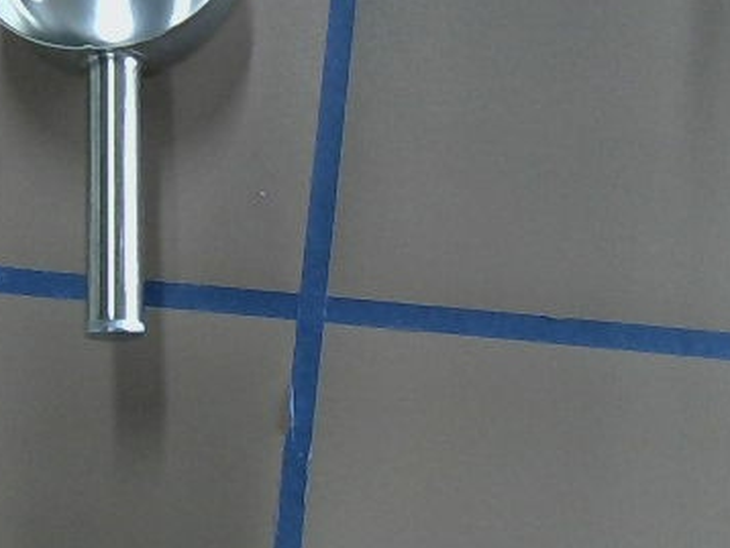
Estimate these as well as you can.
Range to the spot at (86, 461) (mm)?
342

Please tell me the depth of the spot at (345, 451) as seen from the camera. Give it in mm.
344

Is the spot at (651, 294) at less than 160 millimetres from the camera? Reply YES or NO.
NO

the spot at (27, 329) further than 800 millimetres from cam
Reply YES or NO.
NO

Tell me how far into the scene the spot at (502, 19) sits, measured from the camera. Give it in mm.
363

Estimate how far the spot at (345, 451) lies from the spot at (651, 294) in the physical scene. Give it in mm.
126

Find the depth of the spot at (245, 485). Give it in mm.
342

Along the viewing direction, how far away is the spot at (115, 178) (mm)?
304

